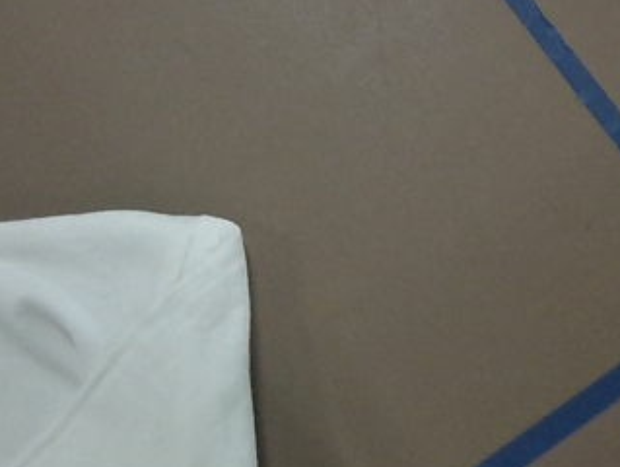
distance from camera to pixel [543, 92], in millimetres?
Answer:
Estimated at 350 millimetres.
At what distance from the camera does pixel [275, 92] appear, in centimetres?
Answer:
Pixel [275, 92] sits about 36.6 centimetres away.
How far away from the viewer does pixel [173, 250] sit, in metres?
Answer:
Its depth is about 0.340 metres.
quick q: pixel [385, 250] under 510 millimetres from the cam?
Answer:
yes
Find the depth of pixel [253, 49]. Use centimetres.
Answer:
The camera is 37.2 centimetres from pixel [253, 49].
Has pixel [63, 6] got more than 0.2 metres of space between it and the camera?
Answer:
yes
